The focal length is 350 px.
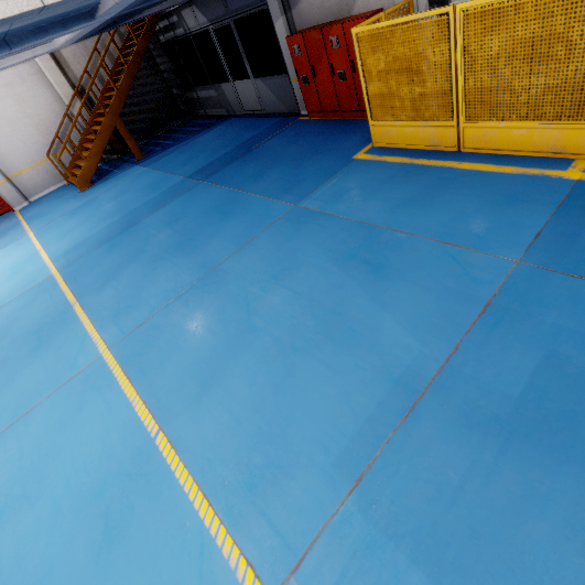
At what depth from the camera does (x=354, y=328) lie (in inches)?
162

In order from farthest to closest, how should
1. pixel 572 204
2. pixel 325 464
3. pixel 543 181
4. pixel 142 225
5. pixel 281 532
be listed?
pixel 142 225 > pixel 543 181 > pixel 572 204 > pixel 325 464 > pixel 281 532

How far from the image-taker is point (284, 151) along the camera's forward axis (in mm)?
9095

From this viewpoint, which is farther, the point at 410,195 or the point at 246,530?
the point at 410,195

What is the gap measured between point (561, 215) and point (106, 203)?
11202mm

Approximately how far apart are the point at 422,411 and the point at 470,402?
42 centimetres

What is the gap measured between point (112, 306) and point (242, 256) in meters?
2.42

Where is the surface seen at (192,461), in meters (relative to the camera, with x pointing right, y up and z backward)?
(-0.98, -1.65, -3.63)

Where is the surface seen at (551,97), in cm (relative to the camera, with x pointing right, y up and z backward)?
(376, 283, -480)

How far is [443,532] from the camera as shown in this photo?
8.38ft

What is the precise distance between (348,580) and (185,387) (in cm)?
260

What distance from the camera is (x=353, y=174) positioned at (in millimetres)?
6910

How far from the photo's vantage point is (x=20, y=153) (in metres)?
13.2

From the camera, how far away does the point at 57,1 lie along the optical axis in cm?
383

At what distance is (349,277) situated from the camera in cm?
478

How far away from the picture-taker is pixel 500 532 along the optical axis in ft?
8.02

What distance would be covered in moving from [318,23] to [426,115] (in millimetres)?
4882

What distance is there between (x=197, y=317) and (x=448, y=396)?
351cm

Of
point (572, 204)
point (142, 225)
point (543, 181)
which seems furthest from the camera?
point (142, 225)

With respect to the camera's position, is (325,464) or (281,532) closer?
(281,532)

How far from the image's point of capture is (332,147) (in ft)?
27.2

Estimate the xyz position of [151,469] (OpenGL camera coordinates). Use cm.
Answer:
(-141, -177, -372)

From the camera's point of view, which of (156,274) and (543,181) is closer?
(543,181)
